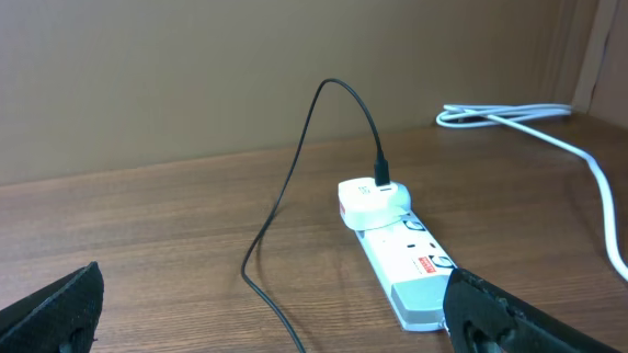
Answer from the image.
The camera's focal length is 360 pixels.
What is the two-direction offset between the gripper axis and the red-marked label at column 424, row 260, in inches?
right 5.1 / down 5.6
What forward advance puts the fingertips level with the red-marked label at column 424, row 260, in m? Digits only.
0.172
